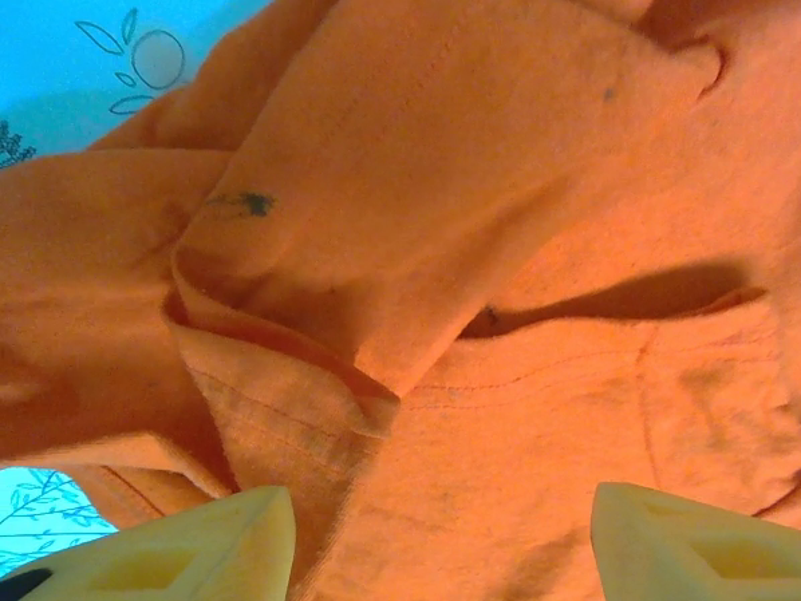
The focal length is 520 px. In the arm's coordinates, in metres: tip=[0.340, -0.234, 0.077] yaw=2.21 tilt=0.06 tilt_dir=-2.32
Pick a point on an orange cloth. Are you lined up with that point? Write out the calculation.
Orange cloth: pixel (448, 263)
Going straight down, the gripper lands at: (443, 372)
Error right in the picture ≈ 0.002 m
Error up in the picture ≈ 0.031 m
Picture right, in the arm's axes = (cos(yaw), sin(yaw)) = (cos(2.21), sin(2.21)) = (-0.597, 0.803)
Picture up, in the arm's axes = (-sin(yaw), cos(yaw)) = (-0.803, -0.597)
Move = error right × picture right + error up × picture up = 0.002 × (-0.597, 0.803) + 0.031 × (-0.803, -0.597) = (-0.026, -0.017) m
Target = tip + move = (0.340, -0.234) + (-0.026, -0.017) = (0.314, -0.251) m
Length of the move = √((-0.026)² + (-0.017)²) = 0.031 m
Lined up (within 0.02 m)? 0.031 ≥ 0.02, so no
